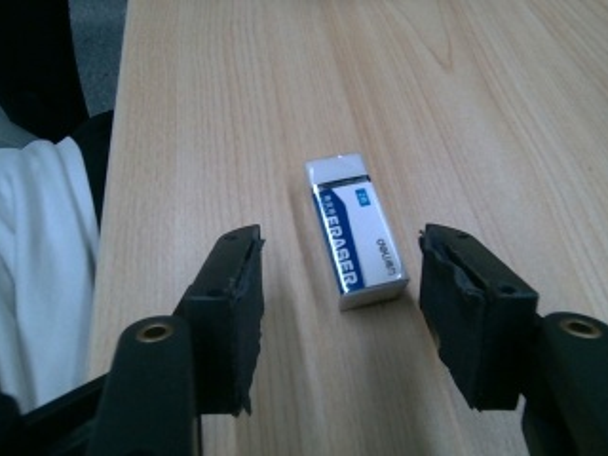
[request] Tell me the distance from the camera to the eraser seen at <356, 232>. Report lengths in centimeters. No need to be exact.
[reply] 11cm
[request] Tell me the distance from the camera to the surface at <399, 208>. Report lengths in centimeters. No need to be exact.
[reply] 12cm
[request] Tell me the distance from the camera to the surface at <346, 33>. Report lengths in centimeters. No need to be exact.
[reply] 17cm
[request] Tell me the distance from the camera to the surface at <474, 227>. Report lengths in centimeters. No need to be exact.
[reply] 12cm
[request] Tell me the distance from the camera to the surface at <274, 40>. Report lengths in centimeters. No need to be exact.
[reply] 17cm
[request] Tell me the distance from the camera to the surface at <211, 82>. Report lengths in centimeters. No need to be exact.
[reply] 15cm
